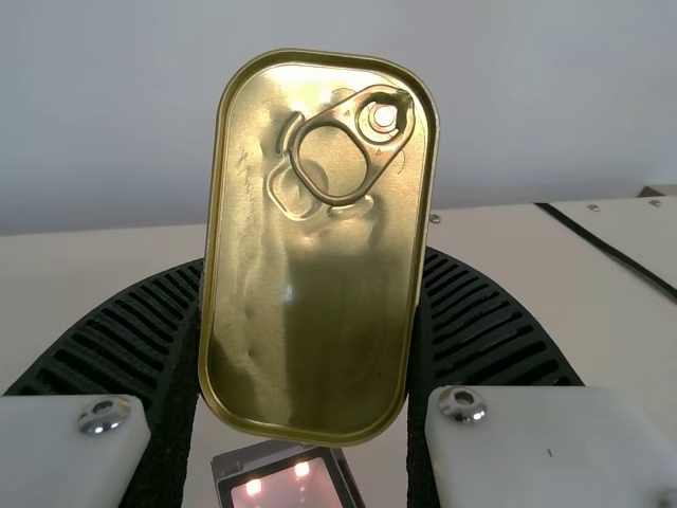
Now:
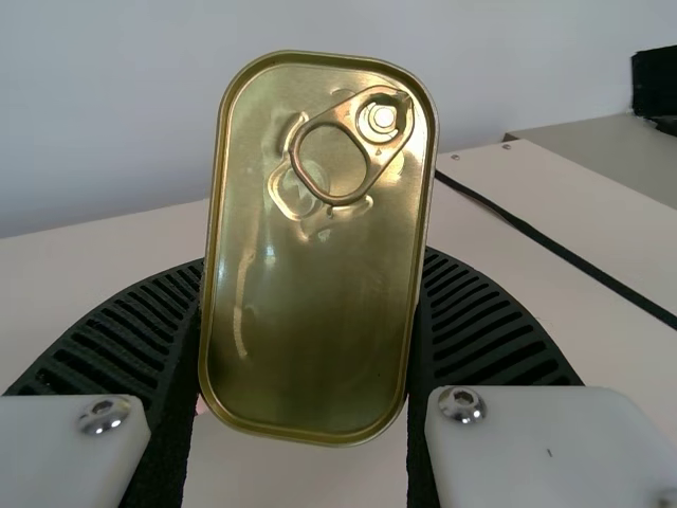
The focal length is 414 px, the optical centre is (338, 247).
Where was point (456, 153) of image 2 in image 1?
[594, 204]
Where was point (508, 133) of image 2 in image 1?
[648, 187]
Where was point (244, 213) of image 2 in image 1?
moved
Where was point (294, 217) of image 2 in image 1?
moved
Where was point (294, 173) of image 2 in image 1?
moved
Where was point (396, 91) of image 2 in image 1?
moved
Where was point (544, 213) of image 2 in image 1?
out of view
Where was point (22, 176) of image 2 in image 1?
[88, 159]
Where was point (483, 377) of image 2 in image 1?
on the gripper
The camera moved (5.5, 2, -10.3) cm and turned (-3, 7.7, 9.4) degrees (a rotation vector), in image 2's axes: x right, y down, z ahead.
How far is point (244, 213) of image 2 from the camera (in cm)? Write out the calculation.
In image 1: it moved, so can't triangulate
Depth by eye ≈ 9.8 cm
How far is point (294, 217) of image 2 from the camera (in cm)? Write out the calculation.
In image 1: it moved, so can't triangulate
Depth by eye ≈ 9.8 cm
